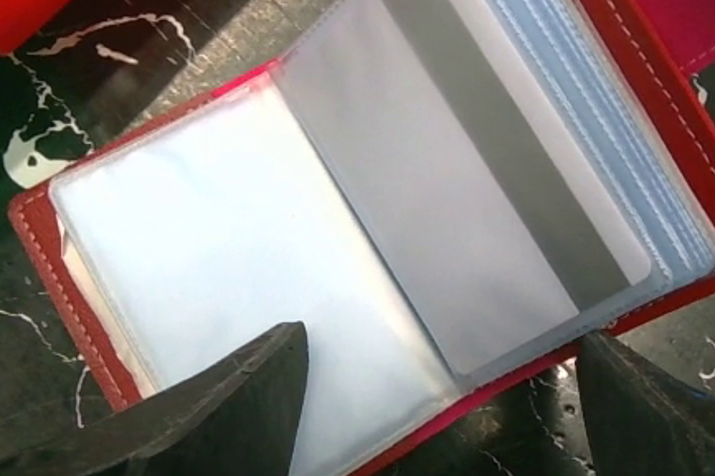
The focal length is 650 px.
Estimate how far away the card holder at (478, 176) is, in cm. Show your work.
Actual span ~ 14.3 cm
Edges: (104, 387), (655, 45)
Span in pixels = sqrt((655 - 104)**2 + (387 - 45)**2) = 649 px
Distance from the camera = focal length * actual span / span in pixels = 650 * 14.3 / 649 = 14.3 cm
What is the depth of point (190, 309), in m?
0.148
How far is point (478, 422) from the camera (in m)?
0.166
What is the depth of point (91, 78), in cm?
16.6
